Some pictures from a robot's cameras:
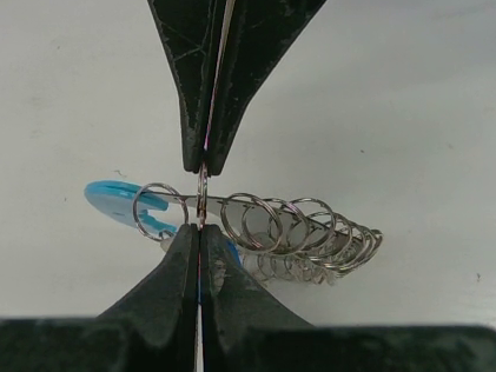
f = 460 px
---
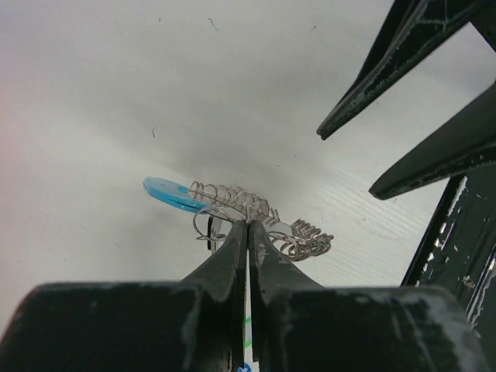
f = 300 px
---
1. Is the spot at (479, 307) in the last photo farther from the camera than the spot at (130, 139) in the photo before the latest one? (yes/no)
no
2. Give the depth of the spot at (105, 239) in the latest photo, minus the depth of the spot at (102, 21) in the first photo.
-20.3 centimetres
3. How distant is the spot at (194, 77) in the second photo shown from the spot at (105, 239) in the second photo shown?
around 19.3 centimetres
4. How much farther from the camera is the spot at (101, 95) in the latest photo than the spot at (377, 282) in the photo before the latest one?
4.3 centimetres
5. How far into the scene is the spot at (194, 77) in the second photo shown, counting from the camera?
around 32.2 centimetres
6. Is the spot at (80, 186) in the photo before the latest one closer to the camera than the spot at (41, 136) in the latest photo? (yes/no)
no
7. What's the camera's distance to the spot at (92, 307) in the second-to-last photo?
around 33.3 centimetres
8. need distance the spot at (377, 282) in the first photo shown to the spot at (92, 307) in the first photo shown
around 20.1 centimetres
